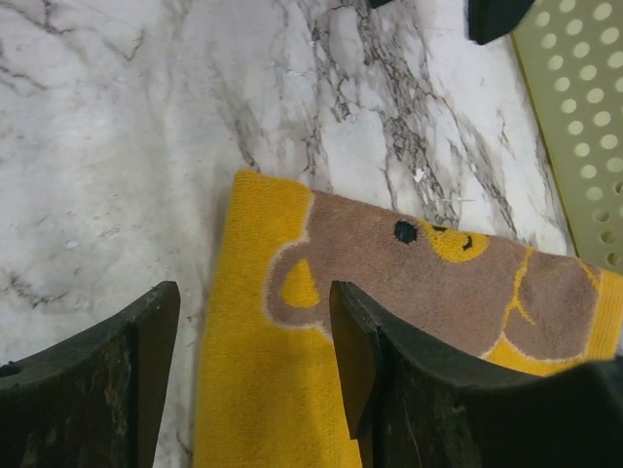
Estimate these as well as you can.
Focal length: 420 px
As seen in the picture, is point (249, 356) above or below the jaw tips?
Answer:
Point (249, 356) appears below the jaw tips in the picture.
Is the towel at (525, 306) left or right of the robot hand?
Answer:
Right, as far as I can tell.
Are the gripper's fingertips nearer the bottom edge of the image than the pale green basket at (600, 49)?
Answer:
Yes.
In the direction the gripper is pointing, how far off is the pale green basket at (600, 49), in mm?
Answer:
Still 162 mm.
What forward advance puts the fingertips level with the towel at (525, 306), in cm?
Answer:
3.4 cm from the fingertips.
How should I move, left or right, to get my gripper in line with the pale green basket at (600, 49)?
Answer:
right
